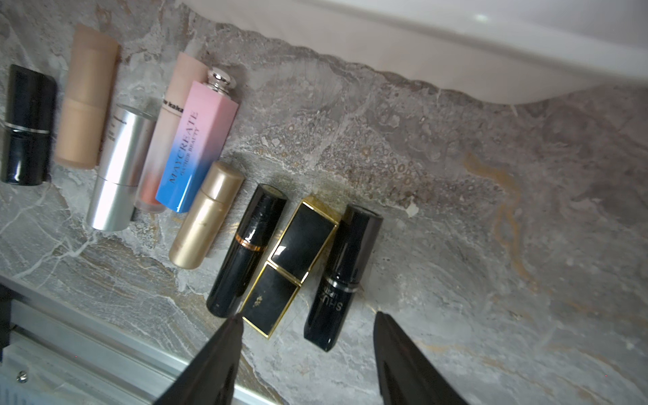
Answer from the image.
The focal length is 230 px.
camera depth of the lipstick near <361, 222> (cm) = 11.5
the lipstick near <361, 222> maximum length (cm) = 7.6
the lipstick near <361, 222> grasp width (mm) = 19
